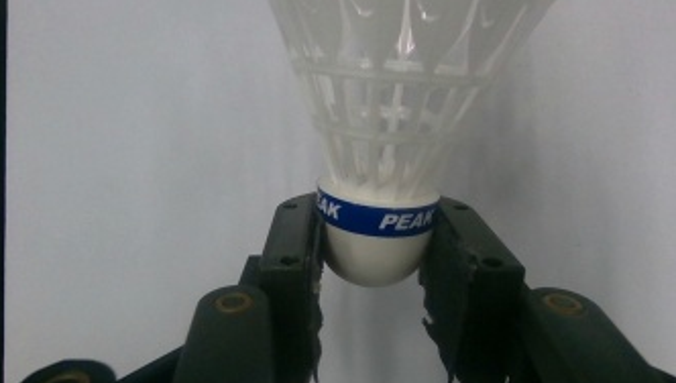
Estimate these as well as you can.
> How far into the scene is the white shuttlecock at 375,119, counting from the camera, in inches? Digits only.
2.5
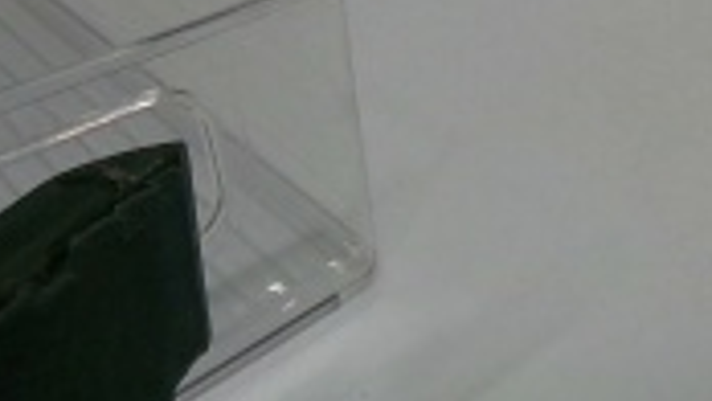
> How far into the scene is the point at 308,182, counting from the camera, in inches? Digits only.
7.1
